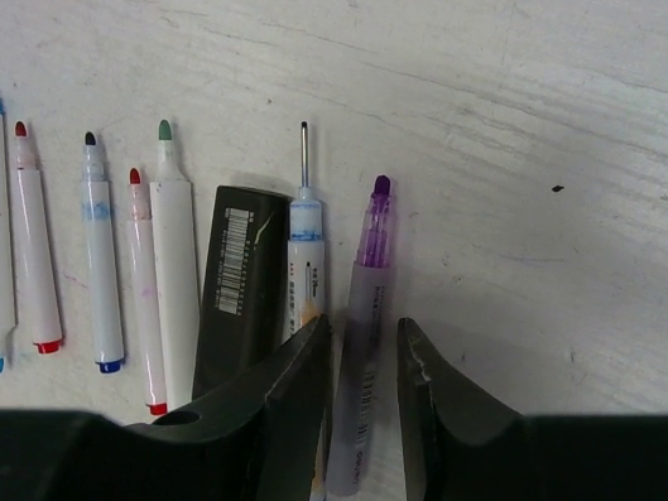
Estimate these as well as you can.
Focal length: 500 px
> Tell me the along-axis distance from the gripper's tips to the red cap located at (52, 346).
Something like 1.8 centimetres.
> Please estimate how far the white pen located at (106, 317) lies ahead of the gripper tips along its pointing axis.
The white pen located at (106, 317): 2.0 centimetres.
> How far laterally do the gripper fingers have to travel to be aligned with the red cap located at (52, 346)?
That's 12.5 centimetres left.
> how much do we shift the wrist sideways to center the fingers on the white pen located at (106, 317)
9.6 centimetres left, approximately.
